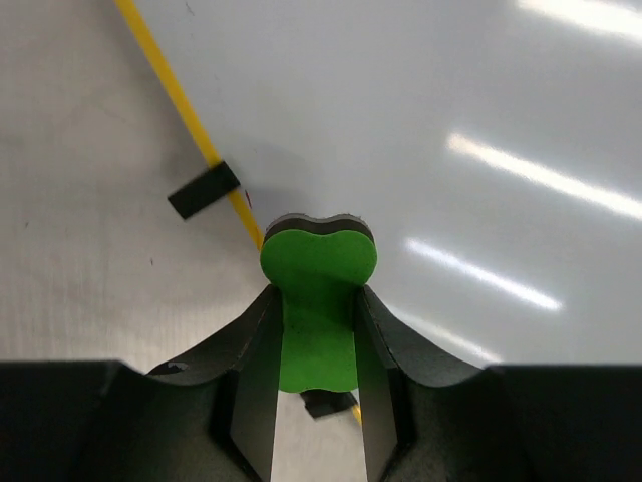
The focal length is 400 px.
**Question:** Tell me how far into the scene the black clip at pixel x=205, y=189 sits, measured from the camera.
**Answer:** about 191 mm

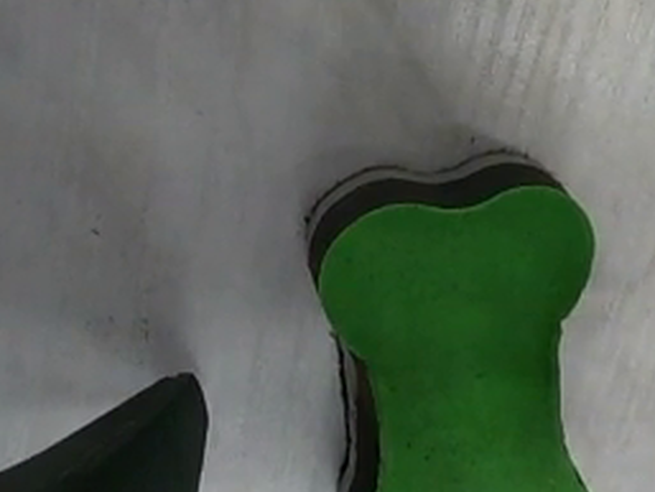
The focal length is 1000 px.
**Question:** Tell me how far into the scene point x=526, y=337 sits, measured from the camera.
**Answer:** about 143 mm

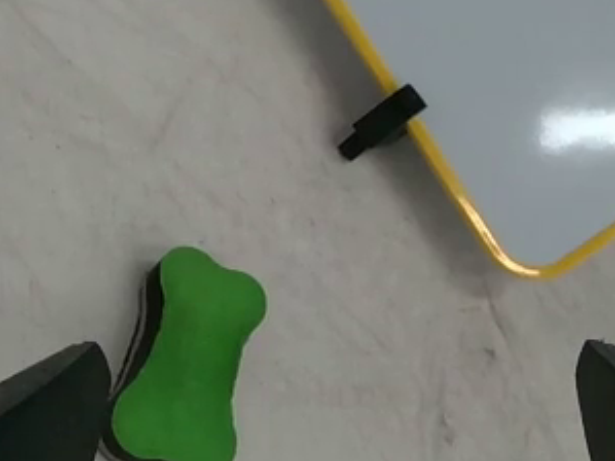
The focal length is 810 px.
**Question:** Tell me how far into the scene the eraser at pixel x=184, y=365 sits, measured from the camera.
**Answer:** about 247 mm

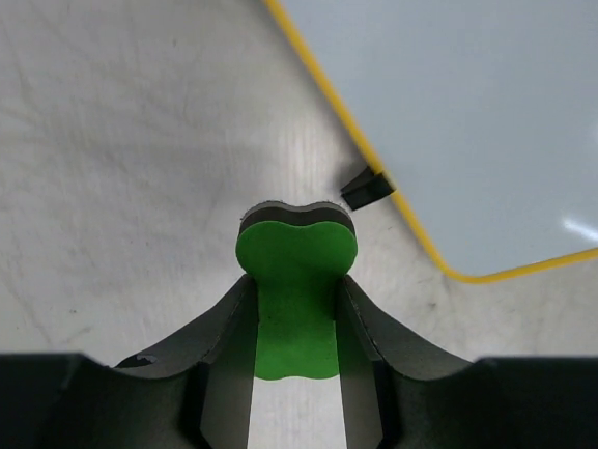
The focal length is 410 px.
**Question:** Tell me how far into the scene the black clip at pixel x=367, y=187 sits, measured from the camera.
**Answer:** about 229 mm

